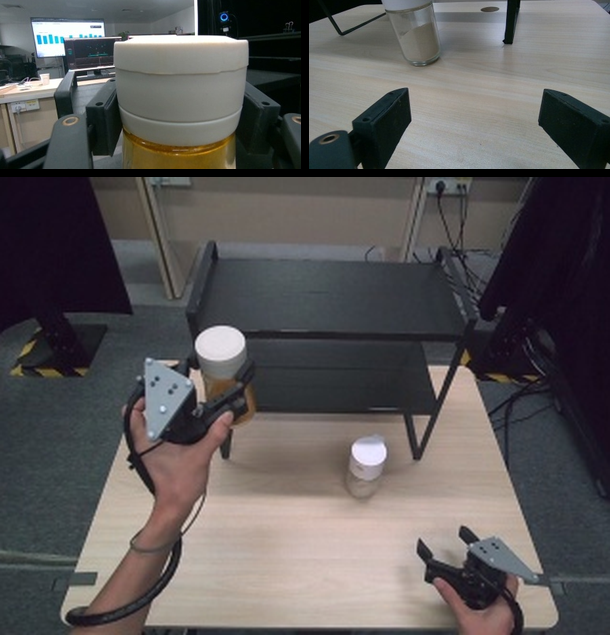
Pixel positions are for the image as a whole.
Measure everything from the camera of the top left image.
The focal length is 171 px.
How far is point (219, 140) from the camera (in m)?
0.069
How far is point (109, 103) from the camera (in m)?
0.077
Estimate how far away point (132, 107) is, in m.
0.069
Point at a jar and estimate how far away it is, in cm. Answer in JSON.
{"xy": [179, 98], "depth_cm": 6.1}
